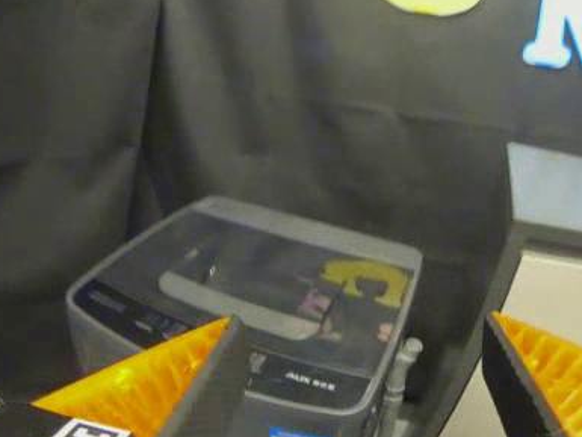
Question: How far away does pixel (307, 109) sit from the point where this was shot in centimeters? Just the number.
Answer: 54.1

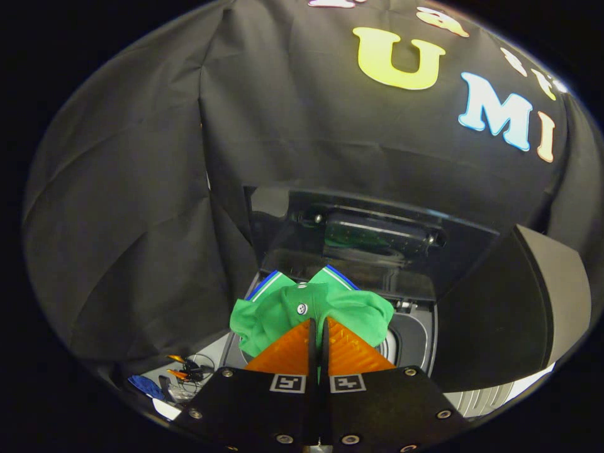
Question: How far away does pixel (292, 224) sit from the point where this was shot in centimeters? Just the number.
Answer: 29.6

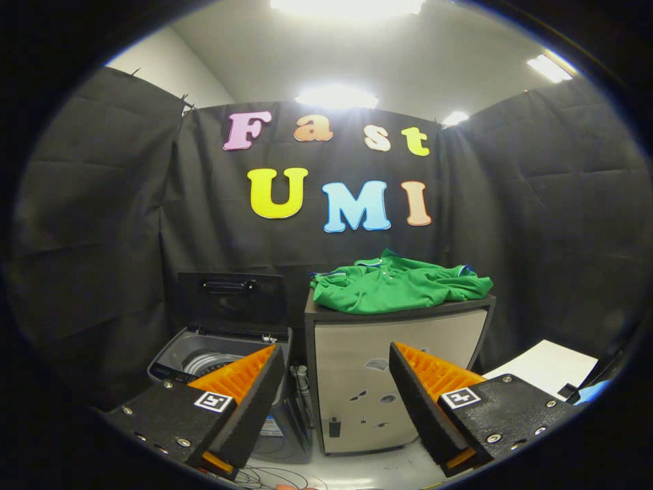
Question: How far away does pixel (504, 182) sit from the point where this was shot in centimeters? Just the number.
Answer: 89.9

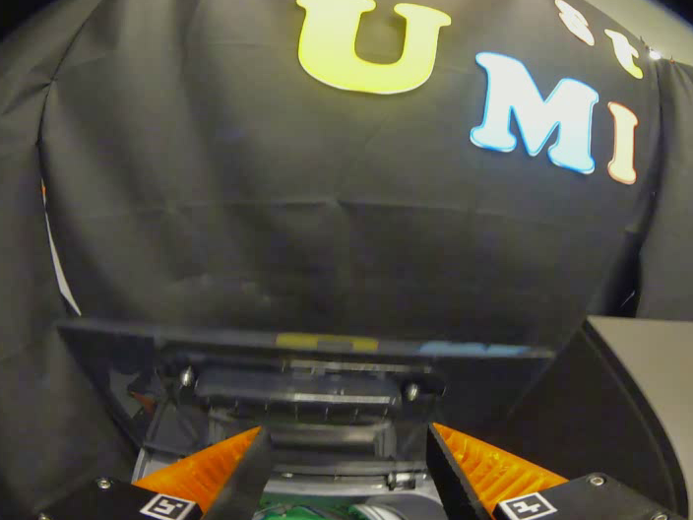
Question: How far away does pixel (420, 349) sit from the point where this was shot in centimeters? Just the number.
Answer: 18.9

